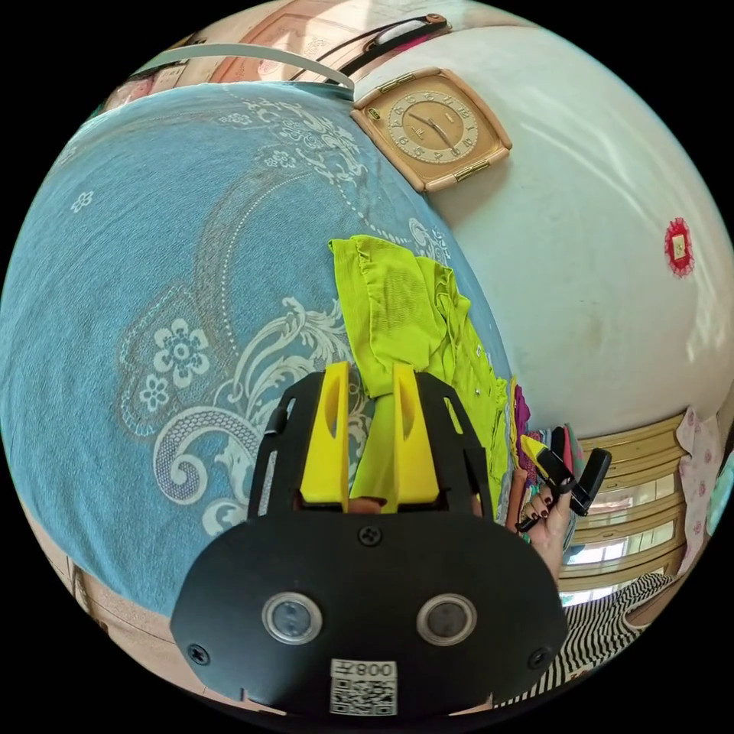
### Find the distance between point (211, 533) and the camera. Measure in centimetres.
9.2

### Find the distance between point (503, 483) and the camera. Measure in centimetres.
65.5

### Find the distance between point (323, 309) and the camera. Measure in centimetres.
20.4

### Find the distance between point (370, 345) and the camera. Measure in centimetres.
23.0

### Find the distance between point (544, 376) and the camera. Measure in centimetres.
102.4

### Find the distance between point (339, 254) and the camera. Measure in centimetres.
21.9

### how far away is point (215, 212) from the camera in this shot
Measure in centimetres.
12.8

